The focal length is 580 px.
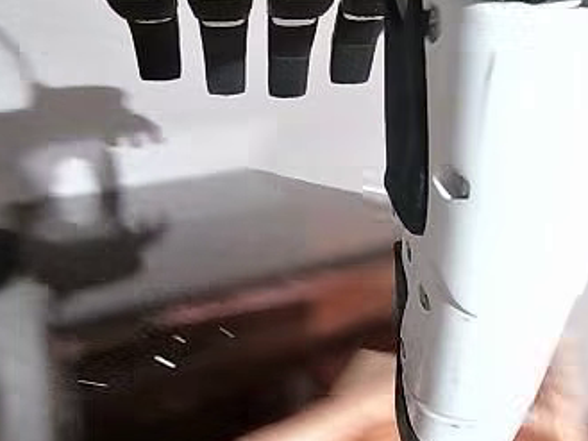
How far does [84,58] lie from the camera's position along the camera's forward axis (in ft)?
1.976

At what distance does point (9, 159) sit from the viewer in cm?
57.2

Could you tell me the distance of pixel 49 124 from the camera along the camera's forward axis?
1.930 ft

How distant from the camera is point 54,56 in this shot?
587 millimetres

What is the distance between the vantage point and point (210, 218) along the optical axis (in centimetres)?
67.5

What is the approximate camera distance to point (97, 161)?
613mm

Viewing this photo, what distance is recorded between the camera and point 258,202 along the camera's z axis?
2.311 ft

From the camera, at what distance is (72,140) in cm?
60.0

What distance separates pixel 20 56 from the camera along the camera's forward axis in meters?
0.572
